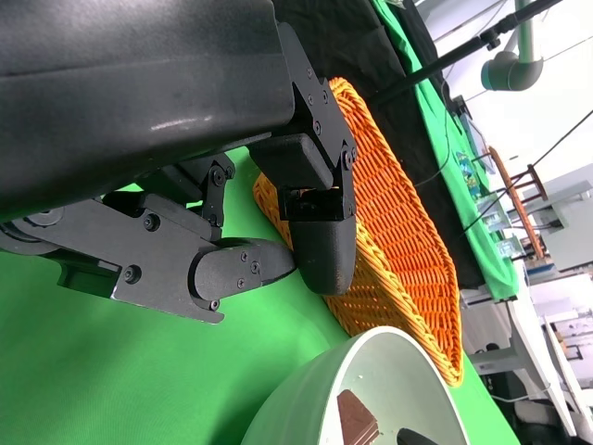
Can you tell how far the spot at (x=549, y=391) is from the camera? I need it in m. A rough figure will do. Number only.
1.18

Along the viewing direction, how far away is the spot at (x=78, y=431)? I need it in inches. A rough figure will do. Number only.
6

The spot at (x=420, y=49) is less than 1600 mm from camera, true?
Yes.

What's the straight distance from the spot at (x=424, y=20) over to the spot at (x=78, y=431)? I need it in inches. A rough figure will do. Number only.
66

